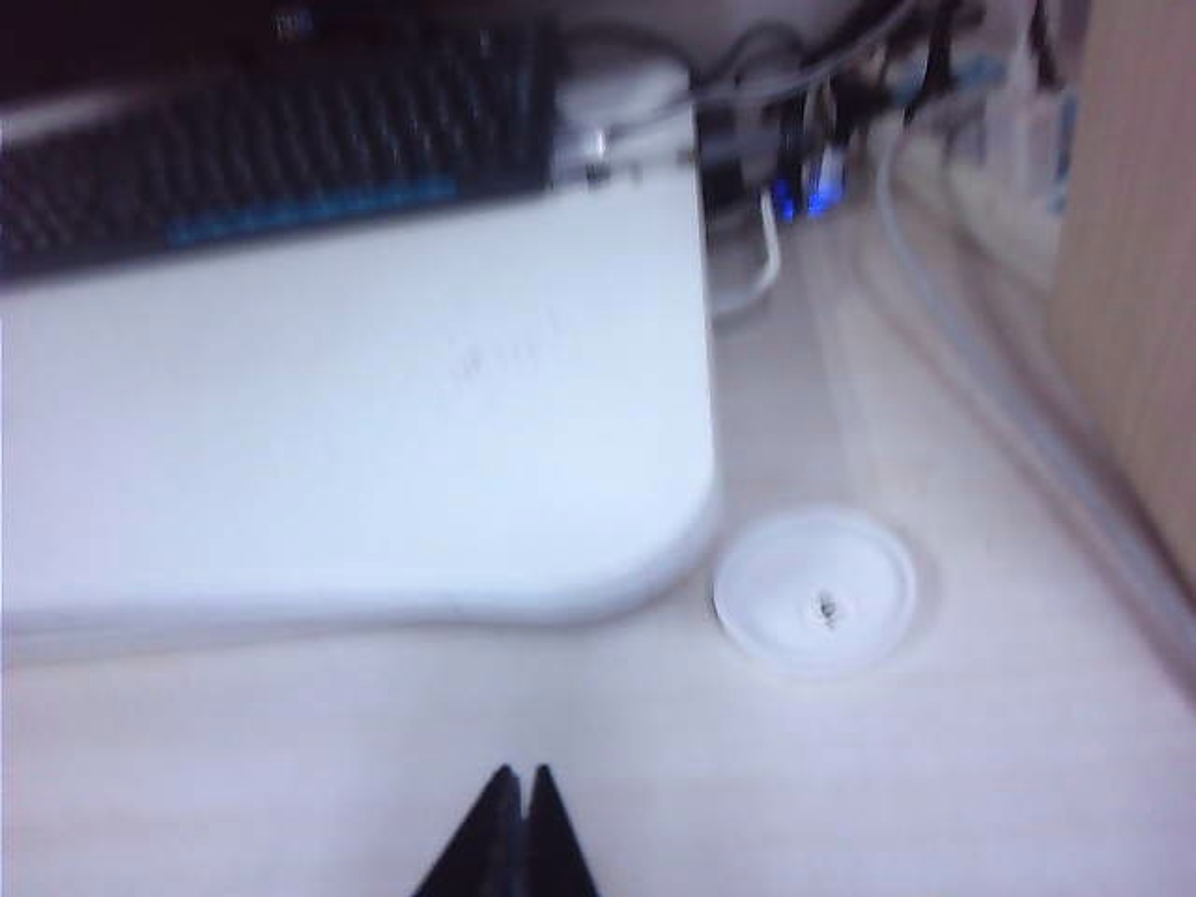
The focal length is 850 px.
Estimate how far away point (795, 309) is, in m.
0.44
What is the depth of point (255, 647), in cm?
33.7
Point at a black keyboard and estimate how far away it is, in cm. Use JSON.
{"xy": [326, 135], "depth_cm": 50.8}
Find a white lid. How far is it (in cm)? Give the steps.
Pixel: (815, 587)
Opposite edges: (714, 591), (914, 591)
Size in pixels = 914 − 714 = 200 px
Physical size ≈ 7.0 cm
Distance = focal length × physical size / size in pixels = 850 × 7.0 / 200 = 29.8 cm
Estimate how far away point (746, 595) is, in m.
0.31
